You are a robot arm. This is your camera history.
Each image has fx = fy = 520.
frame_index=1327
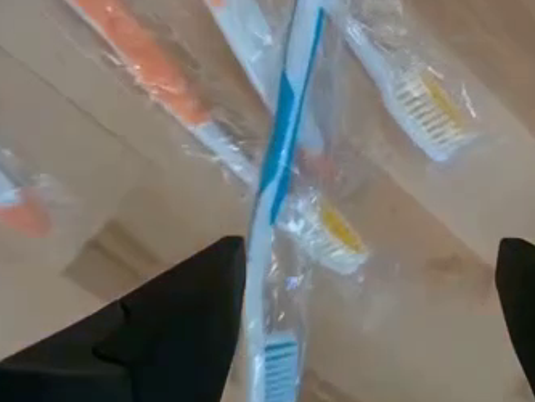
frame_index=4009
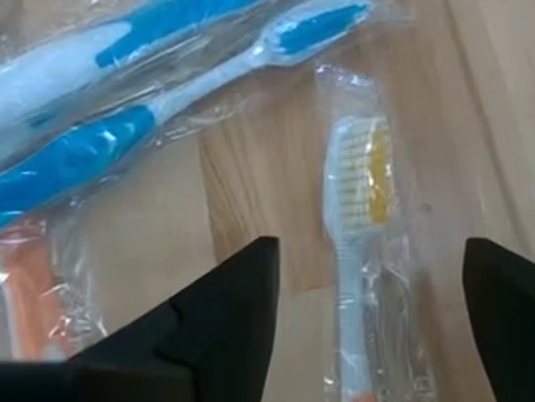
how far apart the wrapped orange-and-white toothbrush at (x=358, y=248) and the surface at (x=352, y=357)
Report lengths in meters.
0.026
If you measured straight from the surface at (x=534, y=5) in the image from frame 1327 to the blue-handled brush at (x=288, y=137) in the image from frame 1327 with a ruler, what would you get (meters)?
0.094
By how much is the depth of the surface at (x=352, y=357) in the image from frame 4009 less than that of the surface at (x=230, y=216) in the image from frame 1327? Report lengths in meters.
0.041
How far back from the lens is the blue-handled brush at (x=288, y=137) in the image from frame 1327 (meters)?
0.142
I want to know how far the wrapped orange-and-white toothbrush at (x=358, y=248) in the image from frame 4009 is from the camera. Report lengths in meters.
0.131
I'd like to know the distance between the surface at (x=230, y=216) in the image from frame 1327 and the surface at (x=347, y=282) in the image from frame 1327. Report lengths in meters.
0.046
